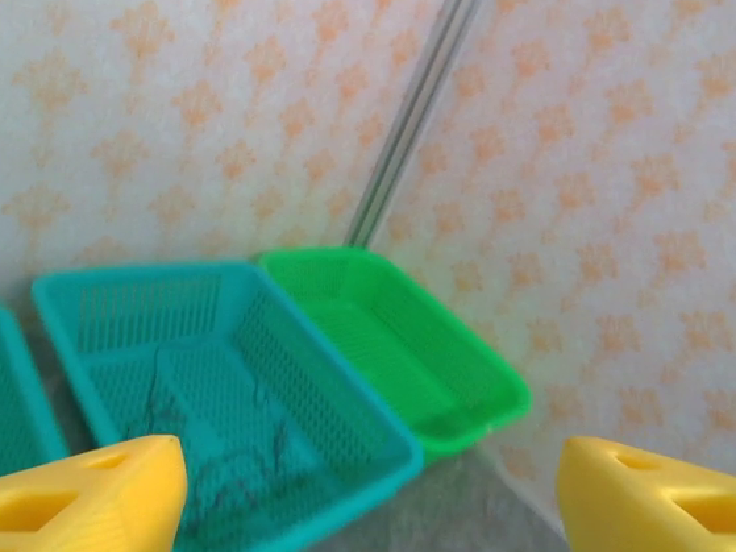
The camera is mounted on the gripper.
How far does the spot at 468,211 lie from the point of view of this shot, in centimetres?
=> 76.9 cm
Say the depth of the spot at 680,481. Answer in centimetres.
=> 7.3 cm
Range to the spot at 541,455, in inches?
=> 28.9 in
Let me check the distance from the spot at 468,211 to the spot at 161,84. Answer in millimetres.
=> 450 mm
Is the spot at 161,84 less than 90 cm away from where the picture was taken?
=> yes
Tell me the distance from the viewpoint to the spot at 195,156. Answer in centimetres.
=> 58.7 cm
